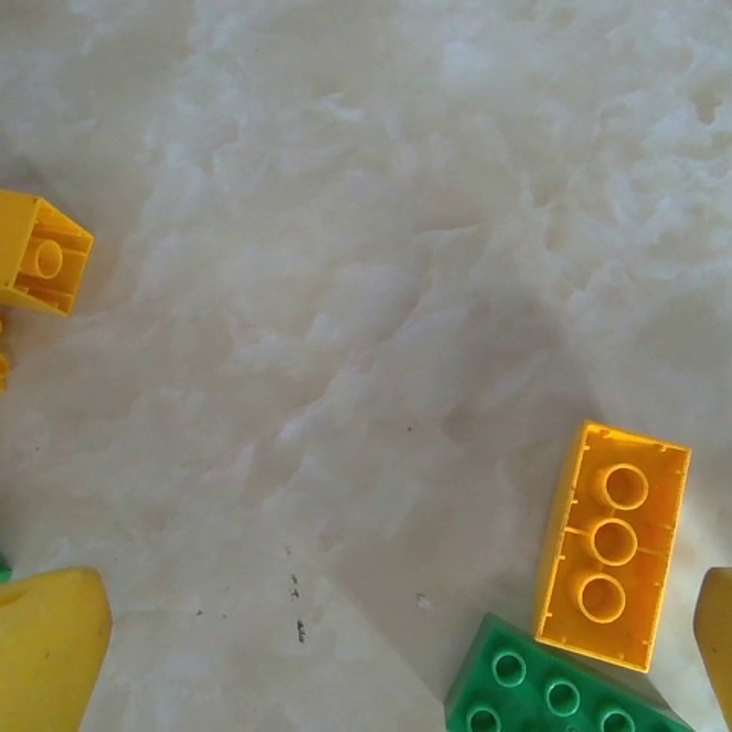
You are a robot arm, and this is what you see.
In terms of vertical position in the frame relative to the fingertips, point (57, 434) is further up.
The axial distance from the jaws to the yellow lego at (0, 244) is 11.7 centimeters.
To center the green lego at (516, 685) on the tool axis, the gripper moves 3.1 centimeters right and 7.5 centimeters down.
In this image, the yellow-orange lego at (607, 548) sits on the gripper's right.
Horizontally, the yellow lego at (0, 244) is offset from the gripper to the left.
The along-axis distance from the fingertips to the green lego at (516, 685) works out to 4.0 centimeters.
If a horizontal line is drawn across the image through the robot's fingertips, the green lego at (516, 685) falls below it.
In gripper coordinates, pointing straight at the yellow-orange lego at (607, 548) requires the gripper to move down.
